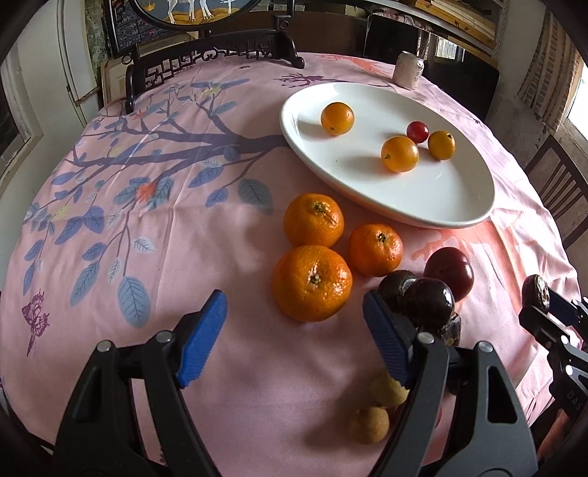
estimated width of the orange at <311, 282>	4.3 cm.
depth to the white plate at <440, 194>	19.4 cm.
